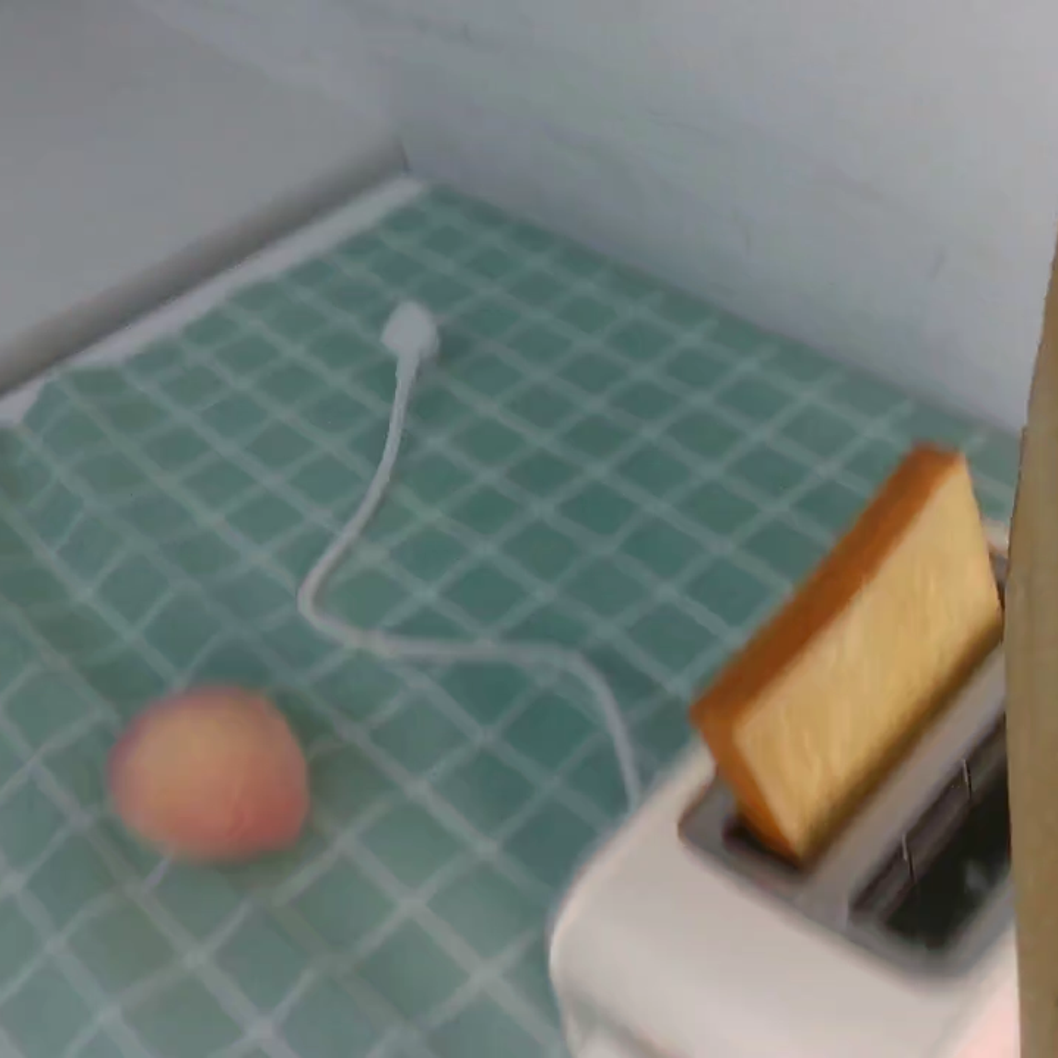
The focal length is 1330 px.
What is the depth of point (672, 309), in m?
0.84
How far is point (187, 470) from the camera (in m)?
0.78
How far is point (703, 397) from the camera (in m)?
0.77
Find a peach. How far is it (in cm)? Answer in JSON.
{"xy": [210, 795], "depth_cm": 53.8}
